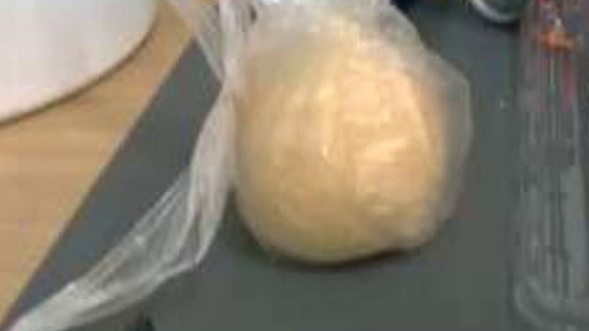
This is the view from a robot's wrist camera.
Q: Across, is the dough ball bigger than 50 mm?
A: Yep
